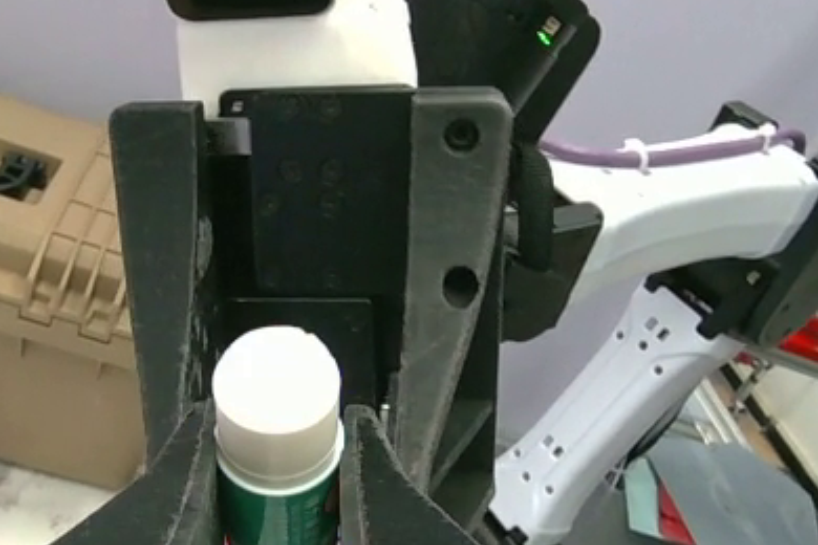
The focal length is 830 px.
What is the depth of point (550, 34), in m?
0.251
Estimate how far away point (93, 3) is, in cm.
67.9
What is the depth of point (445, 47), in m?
0.250
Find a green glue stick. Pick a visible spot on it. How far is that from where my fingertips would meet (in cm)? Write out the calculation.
Where the fingertips would meet: at (288, 424), depth ≈ 14.9 cm
Green glue stick: at (273, 382), depth ≈ 11.2 cm
Ahead = object depth − fingertip depth = 11.2 − 14.9 = -3.7 cm
Right of the fingertips ≈ 0.0 cm
Down from the fingertips ≈ -1.0 cm
Total distance = √(ahead² + right² + down²) = √((-3.7)² + 0.0² + (-1.0)²) = 3.8 cm
